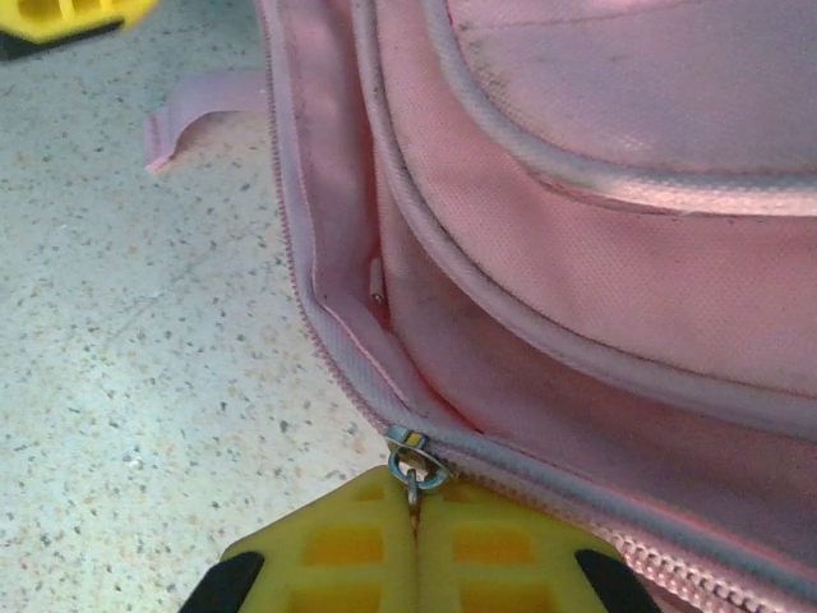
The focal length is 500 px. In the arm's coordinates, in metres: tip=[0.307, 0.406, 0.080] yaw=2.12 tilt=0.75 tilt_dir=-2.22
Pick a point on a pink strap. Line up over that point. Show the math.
Pink strap: pixel (236, 90)
Spot straight below the gripper: (484, 469)
Error right in the image ≈ -0.100 m
Error up in the image ≈ 0.154 m
Image right, in the arm's axes = (cos(yaw), sin(yaw)) = (cos(2.12), sin(2.12)) = (-0.522, 0.853)
Image up, in the arm's axes = (-sin(yaw), cos(yaw)) = (-0.853, -0.522)
Move = error right · image right + error up · image up = -0.100 · (-0.522, 0.853) + 0.154 · (-0.853, -0.522) = (-0.079, -0.166) m
Goal = tip + move = (0.307, 0.406) + (-0.079, -0.166) = (0.228, 0.240) m
Distance to move = √((-0.079)² + (-0.166)²) = 0.184 m
Lined up before moving (within 0.02 m)? 0.184 ≥ 0.02, so no
